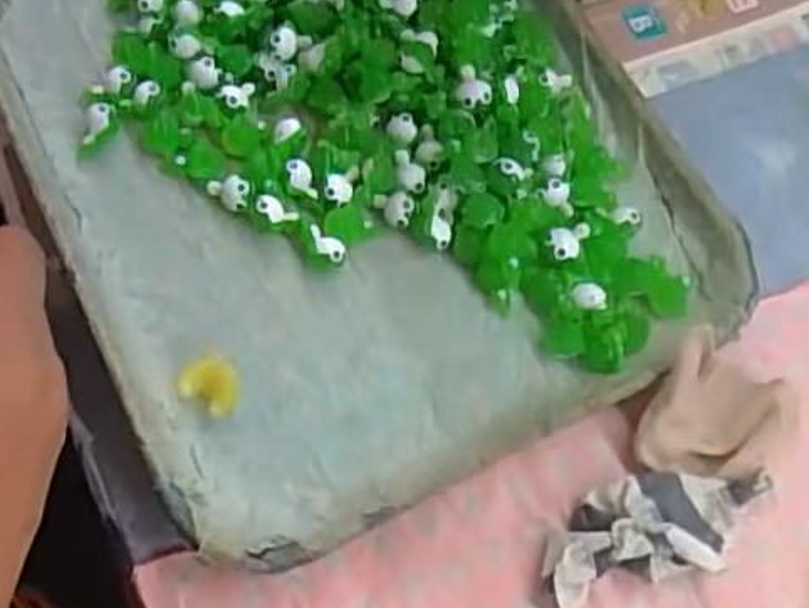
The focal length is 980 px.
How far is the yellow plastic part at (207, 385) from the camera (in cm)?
39.1
